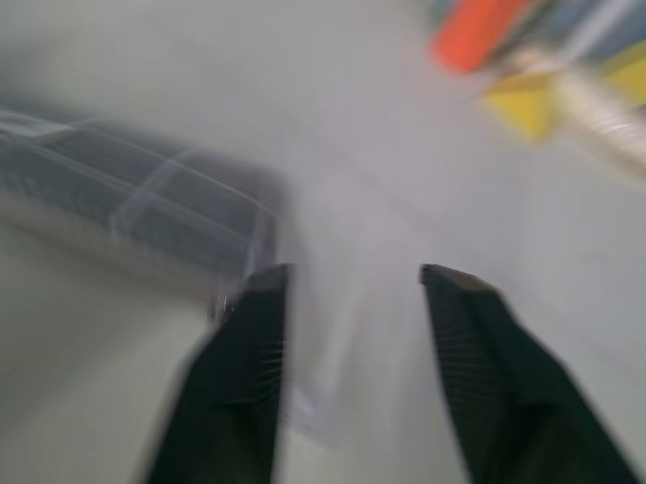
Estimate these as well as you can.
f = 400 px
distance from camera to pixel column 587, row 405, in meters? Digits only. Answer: 0.06
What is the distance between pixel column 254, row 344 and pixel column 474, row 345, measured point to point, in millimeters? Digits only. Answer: 37
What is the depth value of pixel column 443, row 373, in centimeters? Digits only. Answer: 8
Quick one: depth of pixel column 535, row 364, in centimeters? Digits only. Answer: 6
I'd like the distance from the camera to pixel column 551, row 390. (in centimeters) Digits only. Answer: 6
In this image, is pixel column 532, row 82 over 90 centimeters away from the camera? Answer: No
